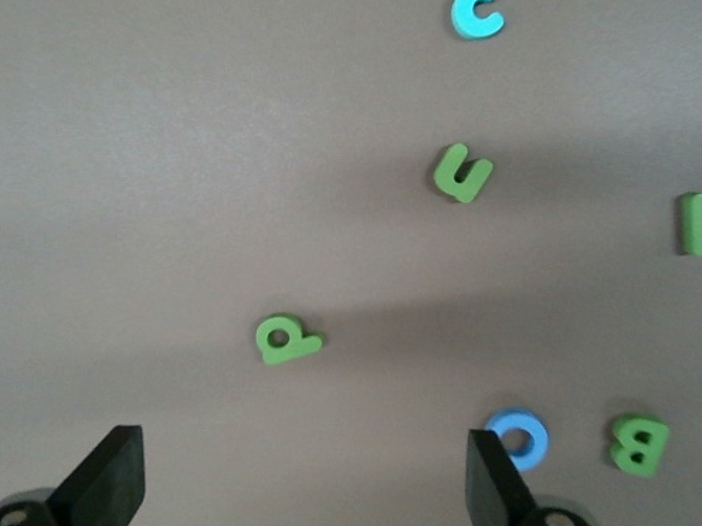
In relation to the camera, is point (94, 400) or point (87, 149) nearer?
point (87, 149)

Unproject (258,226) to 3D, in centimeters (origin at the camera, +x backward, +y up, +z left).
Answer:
(-28.6, 1.9, 4.8)

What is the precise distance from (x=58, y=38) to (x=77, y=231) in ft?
0.322

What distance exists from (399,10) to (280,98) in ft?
0.239

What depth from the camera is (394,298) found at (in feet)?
0.959

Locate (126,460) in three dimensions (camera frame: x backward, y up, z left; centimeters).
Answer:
(-14.1, -5.1, 5.8)

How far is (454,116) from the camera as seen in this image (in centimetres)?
27.6

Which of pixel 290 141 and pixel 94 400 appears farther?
pixel 94 400

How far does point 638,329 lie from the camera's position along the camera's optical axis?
29.5 cm

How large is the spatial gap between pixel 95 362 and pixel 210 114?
0.489 ft

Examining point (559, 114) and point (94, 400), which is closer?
point (559, 114)

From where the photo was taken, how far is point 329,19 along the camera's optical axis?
26.8 centimetres

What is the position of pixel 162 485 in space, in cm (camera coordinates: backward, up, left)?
(-31.2, -12.6, 10.7)

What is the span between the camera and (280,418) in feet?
0.998

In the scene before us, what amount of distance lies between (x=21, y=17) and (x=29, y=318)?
156 mm

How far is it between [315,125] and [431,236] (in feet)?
0.270

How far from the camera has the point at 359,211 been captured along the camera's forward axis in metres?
0.284

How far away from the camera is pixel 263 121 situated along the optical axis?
276mm

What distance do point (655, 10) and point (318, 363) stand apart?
0.808 ft

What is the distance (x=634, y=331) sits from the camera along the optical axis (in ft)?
0.967

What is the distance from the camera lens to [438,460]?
308mm
